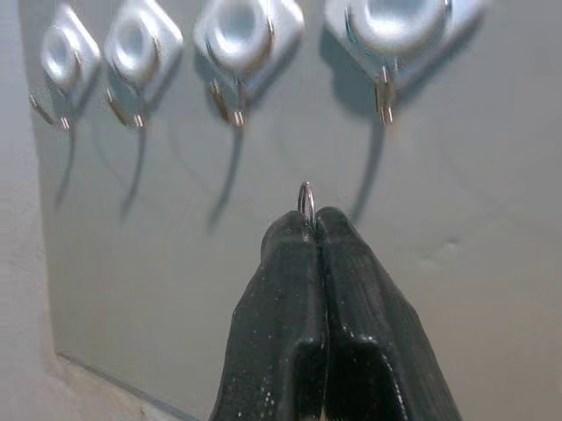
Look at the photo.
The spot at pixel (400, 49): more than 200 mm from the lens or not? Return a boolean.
false
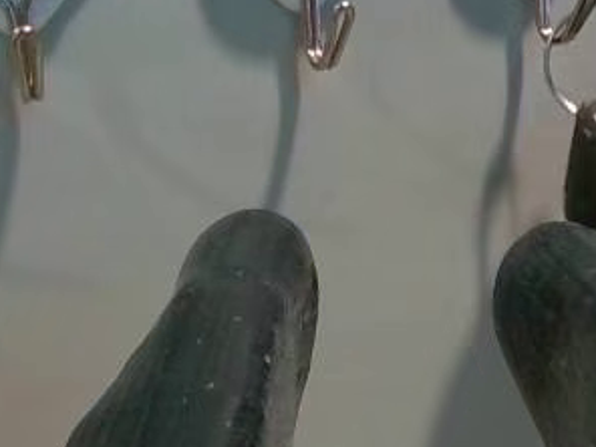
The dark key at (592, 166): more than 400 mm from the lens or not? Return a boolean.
false
